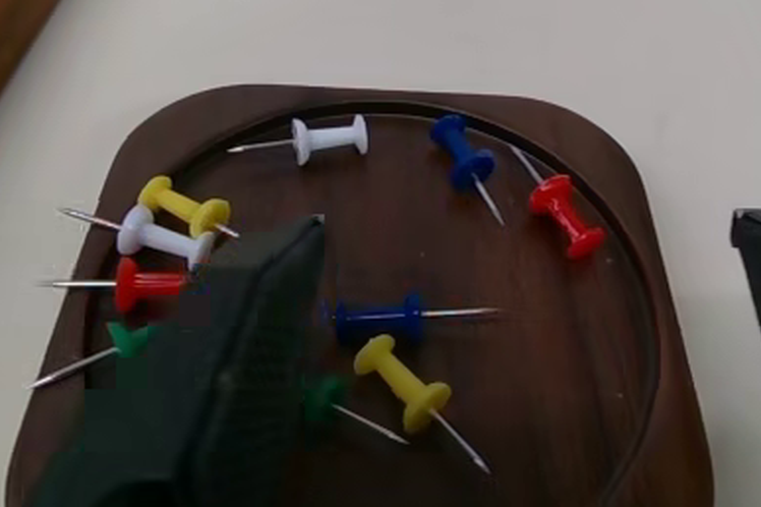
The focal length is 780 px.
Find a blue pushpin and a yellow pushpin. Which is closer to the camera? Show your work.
Blue pushpin: pixel (472, 164), depth ≈ 14.7 cm
Yellow pushpin: pixel (425, 399), depth ≈ 11.7 cm
Depths: 11.7 < 14.7
Answer: yellow pushpin
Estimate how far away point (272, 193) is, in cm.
14.3
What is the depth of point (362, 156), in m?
0.151
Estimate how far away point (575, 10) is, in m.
0.195
